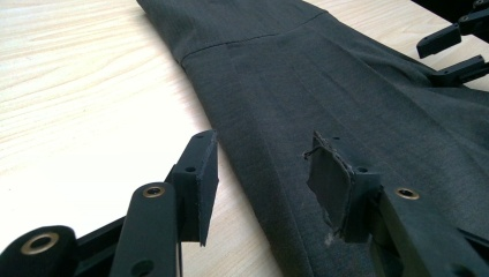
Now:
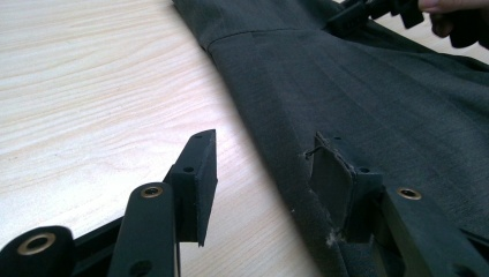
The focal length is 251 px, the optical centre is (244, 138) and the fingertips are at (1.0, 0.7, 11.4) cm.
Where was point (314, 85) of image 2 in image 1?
[293, 100]
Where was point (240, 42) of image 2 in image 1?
[214, 55]
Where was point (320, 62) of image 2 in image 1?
[301, 71]
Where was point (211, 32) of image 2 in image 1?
[184, 46]
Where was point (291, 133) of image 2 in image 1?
[267, 158]
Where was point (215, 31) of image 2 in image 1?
[188, 44]
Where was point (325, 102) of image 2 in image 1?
[305, 118]
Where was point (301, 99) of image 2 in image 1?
[280, 117]
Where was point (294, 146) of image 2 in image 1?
[270, 172]
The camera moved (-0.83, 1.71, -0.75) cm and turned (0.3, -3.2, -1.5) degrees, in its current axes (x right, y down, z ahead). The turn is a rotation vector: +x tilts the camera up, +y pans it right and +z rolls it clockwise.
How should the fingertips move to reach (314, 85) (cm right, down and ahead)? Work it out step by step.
Match in image 1: (293, 100)
Lens distortion: small
Corrected for the turn = (293, 100) rotated by (-0.3, 3.2, 1.5) degrees = (309, 102)
Parallax in y = 102 − 85 = 17 px
Pixels from centre = 102 − 138 = -36 px
Depth = (focal length × move down − pixels from centre × move ahead) / parallax = (251 × 1.71 − (-36) × (-0.75)) / 17 = (429.21 − 27) / 17 = 402.21 / 17 = 23.7 cm
Right of the camera = (x − centre x) × depth / focal length = (314 − 244) × 23.7 / 251 = 6.6 cm
Down from the camera = (y − centre y) × depth / focal length = (85 − 138) × 23.7 / 251 = -5.0 cm
Offset = (right, down, depth) − fingertips = (6.6, -5.0, 23.7) − (1.0, 0.7, 11.4) = (5.6, -5.7, 12.3) cm
Would the fingertips close on that exact spot? no
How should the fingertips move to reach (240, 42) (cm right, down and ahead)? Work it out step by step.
Match in image 1: (214, 55)
Lens distortion: small
Corrected for the turn = (214, 55) rotated by (-0.3, 3.2, 1.5) degrees = (230, 56)
Parallax in y = 56 − 42 = 14 px
Pixels from centre = 56 − 138 = -82 px
Depth = (focal length × move down − pixels from centre × move ahead) / parallax = (251 × 1.71 − (-82) × (-0.75)) / 14 = (429.21 − 61.5) / 14 = 367.71 / 14 = 26.3 cm
Right of the camera = (x − centre x) × depth / focal length = (240 − 244) × 26.3 / 251 = -0.4 cm
Down from the camera = (y − centre y) × depth / focal length = (42 − 138) × 26.3 / 251 = -10.1 cm
Offset = (right, down, depth) − fingertips = (-0.4, -10.1, 26.3) − (1.0, 0.7, 11.4) = (-1.4, -10.8, 14.9) cm
Would the fingertips close on that exact spot? no
